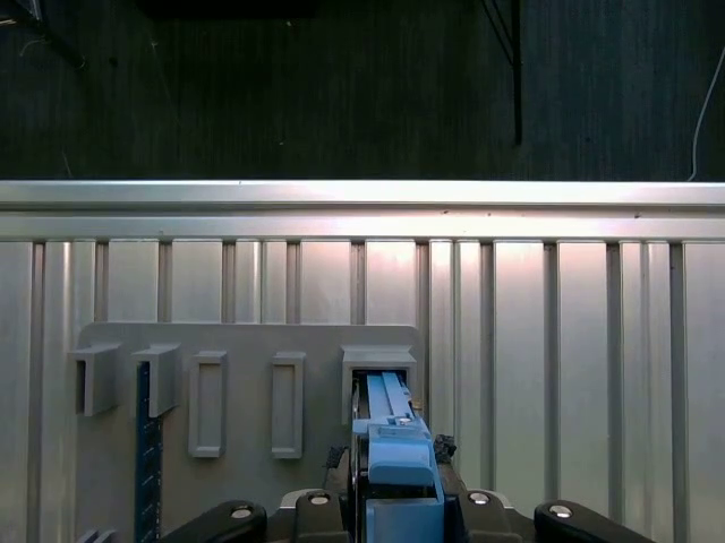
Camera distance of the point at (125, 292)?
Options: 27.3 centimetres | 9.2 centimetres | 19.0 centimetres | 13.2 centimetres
27.3 centimetres
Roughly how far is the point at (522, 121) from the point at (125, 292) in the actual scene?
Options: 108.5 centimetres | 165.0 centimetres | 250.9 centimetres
108.5 centimetres
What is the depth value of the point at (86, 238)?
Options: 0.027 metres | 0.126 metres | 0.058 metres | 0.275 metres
0.275 metres
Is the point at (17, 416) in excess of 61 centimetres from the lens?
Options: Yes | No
No
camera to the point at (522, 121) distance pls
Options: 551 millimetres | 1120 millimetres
1120 millimetres
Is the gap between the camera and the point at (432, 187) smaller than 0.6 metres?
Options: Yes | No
Yes
